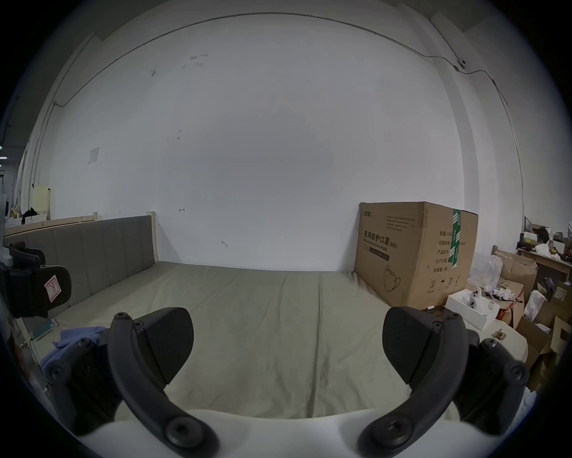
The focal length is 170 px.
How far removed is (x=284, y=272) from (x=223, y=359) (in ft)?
2.48

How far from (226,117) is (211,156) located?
11.89 inches

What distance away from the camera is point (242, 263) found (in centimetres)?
112.8

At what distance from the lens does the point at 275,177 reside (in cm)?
106.7

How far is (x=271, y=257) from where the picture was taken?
1.13m

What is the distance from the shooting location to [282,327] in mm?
543

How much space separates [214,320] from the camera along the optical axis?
0.54 m

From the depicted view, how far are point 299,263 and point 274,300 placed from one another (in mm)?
445

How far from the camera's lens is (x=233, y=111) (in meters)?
0.99

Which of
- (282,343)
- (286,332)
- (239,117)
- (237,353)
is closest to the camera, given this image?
(237,353)

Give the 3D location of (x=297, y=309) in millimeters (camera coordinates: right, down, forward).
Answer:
(47, 337, 666)

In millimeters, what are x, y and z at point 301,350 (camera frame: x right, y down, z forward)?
(46, 365, 430)

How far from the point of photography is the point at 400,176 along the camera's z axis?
110.0cm

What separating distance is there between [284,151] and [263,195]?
0.33 m

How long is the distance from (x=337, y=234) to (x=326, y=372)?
90.4 cm

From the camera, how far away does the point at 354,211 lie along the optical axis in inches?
44.14

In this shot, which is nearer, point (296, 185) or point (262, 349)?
point (262, 349)

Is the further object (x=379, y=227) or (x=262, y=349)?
(x=379, y=227)

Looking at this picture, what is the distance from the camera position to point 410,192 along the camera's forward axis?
1.12 metres

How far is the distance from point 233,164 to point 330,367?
3.779 feet

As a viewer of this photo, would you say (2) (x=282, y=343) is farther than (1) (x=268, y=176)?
No

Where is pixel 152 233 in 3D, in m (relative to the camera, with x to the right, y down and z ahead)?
(-0.986, 0.035, 1.017)

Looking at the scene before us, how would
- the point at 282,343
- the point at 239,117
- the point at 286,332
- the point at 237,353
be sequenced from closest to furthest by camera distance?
the point at 237,353
the point at 282,343
the point at 286,332
the point at 239,117
